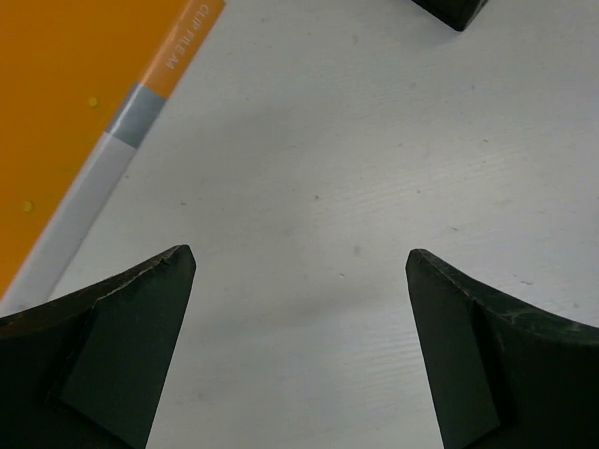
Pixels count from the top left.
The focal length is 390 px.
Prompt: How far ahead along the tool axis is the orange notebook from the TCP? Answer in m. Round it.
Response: 0.19

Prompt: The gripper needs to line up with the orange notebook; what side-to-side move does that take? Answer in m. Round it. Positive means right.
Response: -0.15

